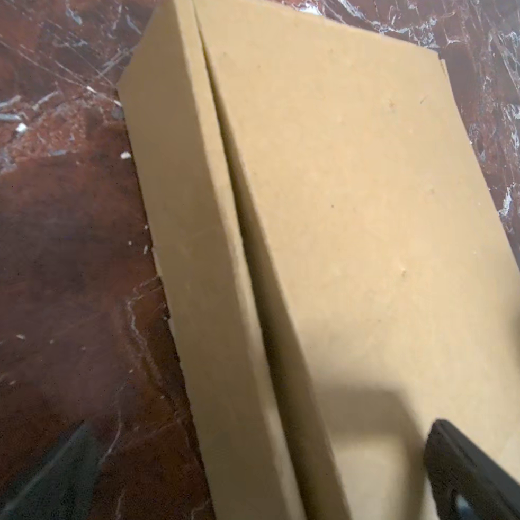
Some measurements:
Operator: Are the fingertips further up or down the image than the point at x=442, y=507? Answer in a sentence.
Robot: In the image, the fingertips appear further up.
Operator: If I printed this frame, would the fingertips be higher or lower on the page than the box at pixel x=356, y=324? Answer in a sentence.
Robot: The fingertips are lower in the frame.
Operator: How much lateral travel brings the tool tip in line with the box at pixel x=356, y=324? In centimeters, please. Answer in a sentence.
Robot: The lateral move that lines the hand up with the box at pixel x=356, y=324 is 2.7 cm right.
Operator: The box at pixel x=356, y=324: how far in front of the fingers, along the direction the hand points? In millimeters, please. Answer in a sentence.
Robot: Looking down the gripper's axis, the fingertips are behind the box at pixel x=356, y=324 by 16 mm.
